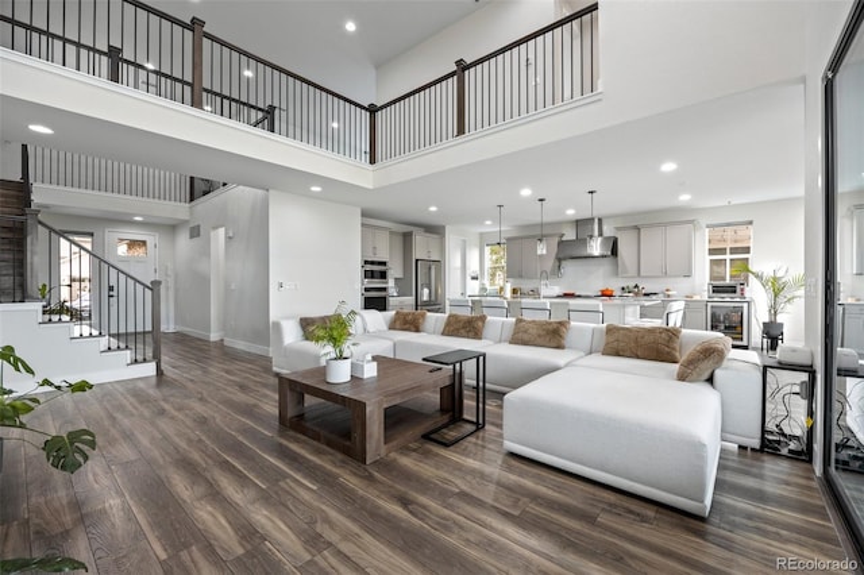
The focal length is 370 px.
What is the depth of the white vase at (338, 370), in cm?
302.5
